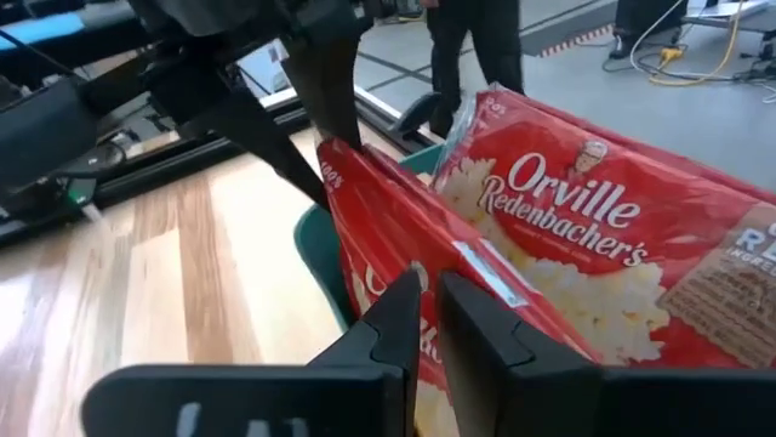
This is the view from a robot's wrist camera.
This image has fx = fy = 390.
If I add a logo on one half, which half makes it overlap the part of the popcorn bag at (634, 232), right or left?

Right

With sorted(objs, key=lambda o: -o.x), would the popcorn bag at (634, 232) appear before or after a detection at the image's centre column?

Before

